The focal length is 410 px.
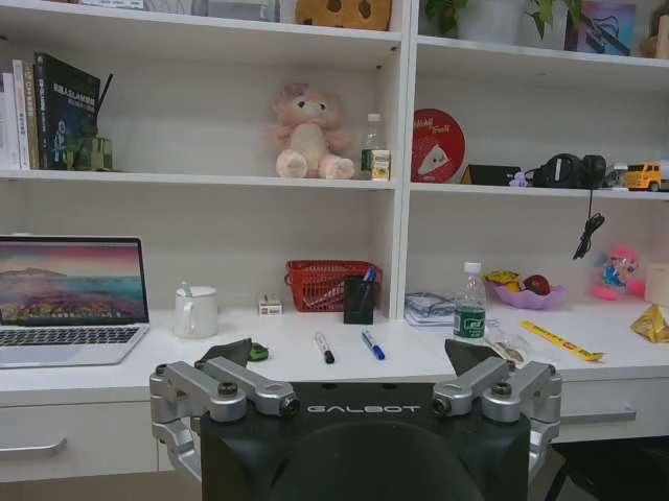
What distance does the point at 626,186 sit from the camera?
3.969 feet

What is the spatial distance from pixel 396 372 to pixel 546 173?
772mm

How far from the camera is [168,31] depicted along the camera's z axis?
920 mm

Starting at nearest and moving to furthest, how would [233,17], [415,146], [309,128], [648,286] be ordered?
[233,17] → [309,128] → [415,146] → [648,286]

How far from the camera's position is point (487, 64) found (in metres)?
1.075

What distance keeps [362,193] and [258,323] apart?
0.500 meters

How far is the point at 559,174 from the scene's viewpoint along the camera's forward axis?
1.104 m

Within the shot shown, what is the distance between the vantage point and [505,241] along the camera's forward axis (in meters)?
1.315

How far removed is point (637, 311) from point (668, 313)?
3.37 inches

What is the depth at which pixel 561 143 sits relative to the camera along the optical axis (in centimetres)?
129.5

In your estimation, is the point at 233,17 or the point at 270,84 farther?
the point at 270,84

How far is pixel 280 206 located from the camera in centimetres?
119.3

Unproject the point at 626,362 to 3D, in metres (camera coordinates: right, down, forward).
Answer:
(0.582, 0.214, 0.794)

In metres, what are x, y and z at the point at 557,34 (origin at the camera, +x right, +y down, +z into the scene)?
(0.684, -0.657, 1.214)

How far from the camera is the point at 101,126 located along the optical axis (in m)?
1.095

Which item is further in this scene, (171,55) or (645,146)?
(645,146)

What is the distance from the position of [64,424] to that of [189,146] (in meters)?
0.758

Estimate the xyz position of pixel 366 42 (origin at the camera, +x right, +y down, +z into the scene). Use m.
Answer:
(0.087, -0.498, 0.955)

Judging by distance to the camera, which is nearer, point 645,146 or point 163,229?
point 163,229

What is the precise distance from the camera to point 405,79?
96.3cm

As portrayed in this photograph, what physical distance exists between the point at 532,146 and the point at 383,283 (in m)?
0.677

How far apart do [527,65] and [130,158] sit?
3.601 feet

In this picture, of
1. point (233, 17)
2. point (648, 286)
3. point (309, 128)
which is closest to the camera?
point (233, 17)
